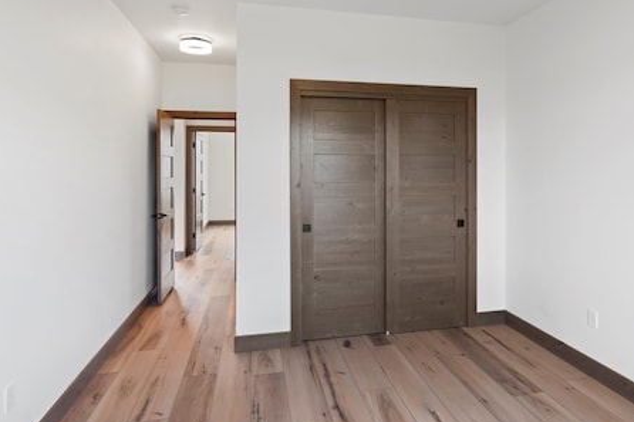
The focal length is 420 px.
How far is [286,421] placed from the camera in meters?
2.49

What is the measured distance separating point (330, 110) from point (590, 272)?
2.27 metres

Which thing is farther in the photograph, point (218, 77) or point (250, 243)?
point (218, 77)

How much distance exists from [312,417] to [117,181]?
2367 mm

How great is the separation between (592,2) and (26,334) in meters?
3.81

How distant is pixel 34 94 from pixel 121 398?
72.2 inches

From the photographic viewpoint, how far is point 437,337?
357 cm

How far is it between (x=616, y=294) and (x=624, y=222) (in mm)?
469

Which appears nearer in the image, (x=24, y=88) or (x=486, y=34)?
(x=24, y=88)

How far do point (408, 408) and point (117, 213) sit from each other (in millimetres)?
2646

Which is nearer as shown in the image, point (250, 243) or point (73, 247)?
point (73, 247)

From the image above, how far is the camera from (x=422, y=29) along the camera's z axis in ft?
11.4

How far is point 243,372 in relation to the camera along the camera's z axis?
310 centimetres

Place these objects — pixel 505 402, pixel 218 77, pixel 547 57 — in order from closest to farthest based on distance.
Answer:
pixel 505 402 < pixel 547 57 < pixel 218 77

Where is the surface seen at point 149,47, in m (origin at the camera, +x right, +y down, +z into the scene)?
(-1.73, -1.72, 4.51)

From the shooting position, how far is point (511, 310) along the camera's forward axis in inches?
147

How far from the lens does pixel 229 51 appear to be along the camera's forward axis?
181 inches

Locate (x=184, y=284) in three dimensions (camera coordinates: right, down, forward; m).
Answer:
(-1.59, 0.88, 5.47)

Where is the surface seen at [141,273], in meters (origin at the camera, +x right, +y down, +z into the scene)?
(-1.69, 0.59, 4.40)

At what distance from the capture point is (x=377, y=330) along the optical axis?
145 inches

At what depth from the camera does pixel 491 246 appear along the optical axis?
12.3 ft

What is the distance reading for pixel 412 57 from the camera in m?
3.48

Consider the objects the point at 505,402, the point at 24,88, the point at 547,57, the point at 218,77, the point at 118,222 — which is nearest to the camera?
the point at 24,88
